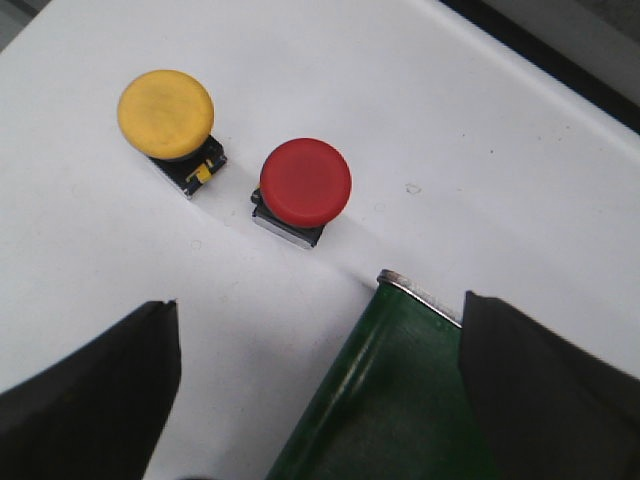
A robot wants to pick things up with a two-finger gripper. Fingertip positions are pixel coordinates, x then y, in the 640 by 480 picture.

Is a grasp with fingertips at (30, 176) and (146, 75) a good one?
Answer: No

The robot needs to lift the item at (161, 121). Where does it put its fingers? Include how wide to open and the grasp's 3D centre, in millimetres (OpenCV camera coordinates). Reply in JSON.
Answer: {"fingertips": [[110, 159], [237, 116]], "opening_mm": 61, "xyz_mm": [-68, -38, 231]}

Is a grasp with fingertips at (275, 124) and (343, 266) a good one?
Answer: Yes

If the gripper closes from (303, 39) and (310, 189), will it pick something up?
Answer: No

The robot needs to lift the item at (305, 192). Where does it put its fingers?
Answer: [[239, 174], [360, 221]]

